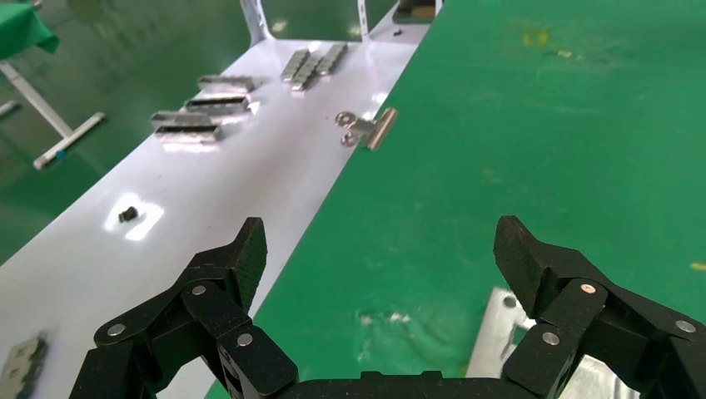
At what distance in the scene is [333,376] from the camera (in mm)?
246

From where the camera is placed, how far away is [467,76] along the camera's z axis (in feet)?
1.497

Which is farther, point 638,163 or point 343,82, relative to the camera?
point 343,82

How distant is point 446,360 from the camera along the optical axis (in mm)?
243

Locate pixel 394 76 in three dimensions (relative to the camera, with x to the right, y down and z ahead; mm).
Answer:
(76, -242, 689)

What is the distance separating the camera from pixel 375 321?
26.7 centimetres

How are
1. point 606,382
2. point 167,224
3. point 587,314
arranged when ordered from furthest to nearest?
point 167,224 → point 606,382 → point 587,314

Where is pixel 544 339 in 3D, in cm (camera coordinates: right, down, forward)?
(4.4, 3.2, 8.4)

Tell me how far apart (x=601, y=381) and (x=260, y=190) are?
444mm

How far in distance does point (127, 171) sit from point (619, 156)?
691 millimetres

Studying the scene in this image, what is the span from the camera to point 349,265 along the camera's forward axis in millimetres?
301

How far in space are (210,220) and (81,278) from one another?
0.587 feet

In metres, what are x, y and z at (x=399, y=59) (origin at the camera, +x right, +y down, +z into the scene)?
(0.091, -0.292, 0.729)

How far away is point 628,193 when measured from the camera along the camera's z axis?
0.310 m

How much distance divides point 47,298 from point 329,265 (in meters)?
0.412

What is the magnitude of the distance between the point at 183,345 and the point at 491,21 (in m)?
0.602

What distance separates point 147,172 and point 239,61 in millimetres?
356

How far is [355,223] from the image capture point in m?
0.329

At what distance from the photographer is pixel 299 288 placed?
0.967 feet

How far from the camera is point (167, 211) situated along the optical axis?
0.531 m

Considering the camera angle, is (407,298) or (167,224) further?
(167,224)

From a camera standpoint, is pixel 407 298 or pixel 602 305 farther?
pixel 407 298

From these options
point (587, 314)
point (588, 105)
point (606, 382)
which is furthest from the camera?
point (588, 105)
